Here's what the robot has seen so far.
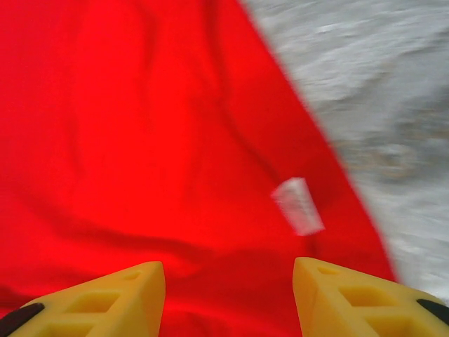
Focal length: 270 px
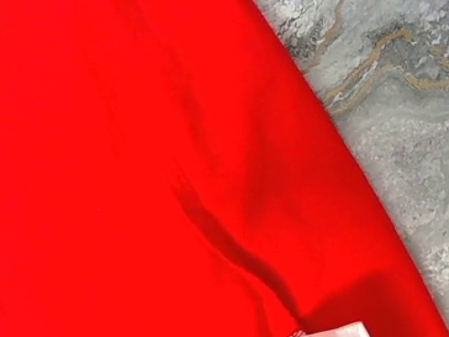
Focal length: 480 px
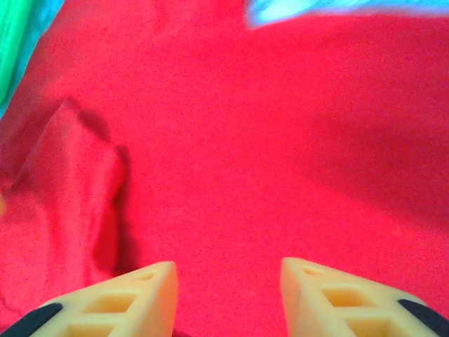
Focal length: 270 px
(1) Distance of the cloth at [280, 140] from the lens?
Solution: I'd estimate 16.4 centimetres.
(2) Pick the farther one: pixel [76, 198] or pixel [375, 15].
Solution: Pixel [76, 198] is further.
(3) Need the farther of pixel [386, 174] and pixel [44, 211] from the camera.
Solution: Pixel [44, 211], it's more distant.
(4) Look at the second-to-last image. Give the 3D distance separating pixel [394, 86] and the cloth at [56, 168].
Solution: Around 12.2 centimetres, point to point.
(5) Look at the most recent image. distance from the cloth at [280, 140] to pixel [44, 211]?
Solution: About 21.4 centimetres, straight-line.
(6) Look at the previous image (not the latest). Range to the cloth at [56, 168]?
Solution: Somewhere near 18.4 centimetres.
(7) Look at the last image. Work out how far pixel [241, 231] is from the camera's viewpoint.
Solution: Estimated at 17.0 centimetres.
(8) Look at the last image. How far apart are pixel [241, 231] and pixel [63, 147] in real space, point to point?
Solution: Roughly 17.7 centimetres in a straight line.
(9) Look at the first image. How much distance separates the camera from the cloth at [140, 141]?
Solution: Around 22.1 centimetres.
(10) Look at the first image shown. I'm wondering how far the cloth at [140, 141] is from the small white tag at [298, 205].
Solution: Looks like 13.2 centimetres.
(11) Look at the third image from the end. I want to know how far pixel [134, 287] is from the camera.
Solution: 7.2 centimetres from the camera.
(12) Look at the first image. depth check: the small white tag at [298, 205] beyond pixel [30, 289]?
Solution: No.
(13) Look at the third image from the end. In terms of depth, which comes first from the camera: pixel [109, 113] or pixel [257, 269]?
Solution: Pretty sure it's pixel [257, 269].
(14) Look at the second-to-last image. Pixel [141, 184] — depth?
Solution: Pixel [141, 184] sits about 16.9 centimetres away.
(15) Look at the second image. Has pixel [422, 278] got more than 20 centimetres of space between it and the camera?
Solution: No.
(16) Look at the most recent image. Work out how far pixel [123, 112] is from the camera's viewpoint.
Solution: Around 21.9 centimetres.
